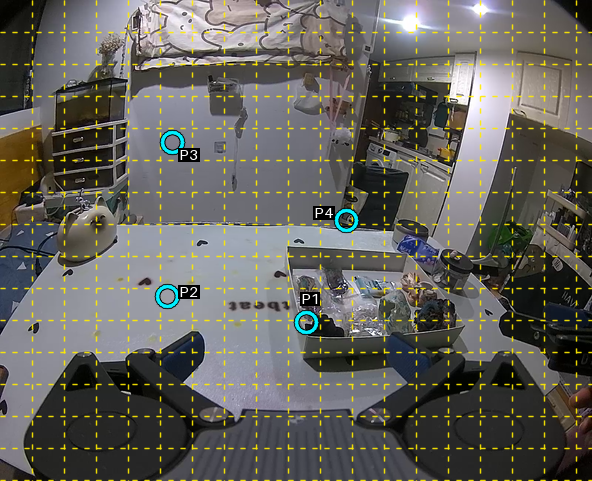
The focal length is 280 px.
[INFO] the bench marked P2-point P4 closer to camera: The bench marked P2.
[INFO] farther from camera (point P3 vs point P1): Point P3.
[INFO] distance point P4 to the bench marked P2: 129.5 cm.
